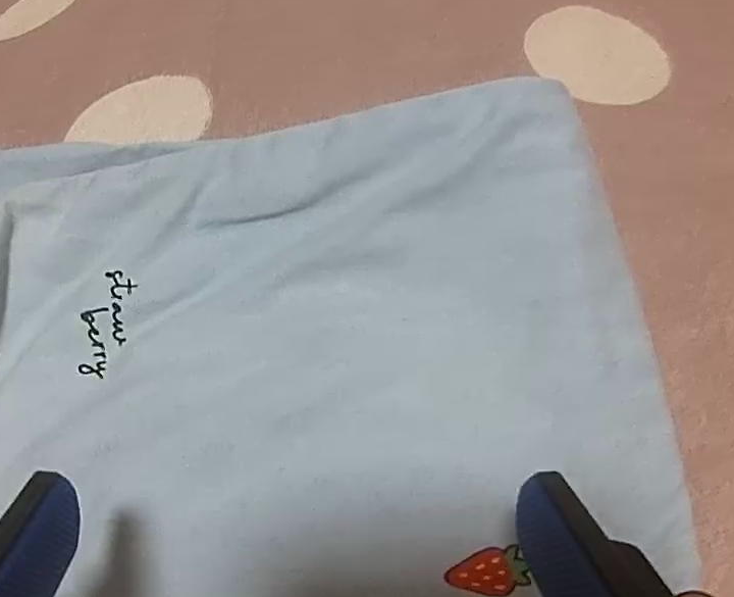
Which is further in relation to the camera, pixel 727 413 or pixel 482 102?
pixel 482 102

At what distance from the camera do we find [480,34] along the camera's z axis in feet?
0.831

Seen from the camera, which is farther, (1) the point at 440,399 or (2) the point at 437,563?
(1) the point at 440,399

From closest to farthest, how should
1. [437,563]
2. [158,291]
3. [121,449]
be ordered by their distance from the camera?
[437,563], [121,449], [158,291]

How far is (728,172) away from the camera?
0.199 meters

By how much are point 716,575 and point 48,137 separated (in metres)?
0.292

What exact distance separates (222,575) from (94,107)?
8.28 inches

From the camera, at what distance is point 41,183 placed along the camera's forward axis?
0.202m

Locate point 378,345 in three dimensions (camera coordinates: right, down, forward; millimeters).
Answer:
(3, 13, 170)

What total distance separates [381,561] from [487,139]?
0.122 meters

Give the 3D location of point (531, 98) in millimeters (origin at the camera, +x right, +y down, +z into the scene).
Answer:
(52, -62, 183)

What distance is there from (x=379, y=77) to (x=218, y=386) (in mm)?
143

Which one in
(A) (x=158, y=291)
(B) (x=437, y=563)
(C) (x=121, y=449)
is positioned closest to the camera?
(B) (x=437, y=563)

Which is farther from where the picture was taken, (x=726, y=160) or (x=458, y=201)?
(x=726, y=160)

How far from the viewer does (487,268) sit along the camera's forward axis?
0.176m

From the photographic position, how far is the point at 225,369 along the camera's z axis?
168mm

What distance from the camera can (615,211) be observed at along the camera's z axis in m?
0.192

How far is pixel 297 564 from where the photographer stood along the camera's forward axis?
0.137m

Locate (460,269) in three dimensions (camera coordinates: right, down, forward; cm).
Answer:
(2.7, -0.8, 17.7)

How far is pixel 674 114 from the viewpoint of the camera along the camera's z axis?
217 mm

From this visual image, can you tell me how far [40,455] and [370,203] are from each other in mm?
121

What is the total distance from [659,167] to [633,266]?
0.048 m

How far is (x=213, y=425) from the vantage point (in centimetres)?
16.0
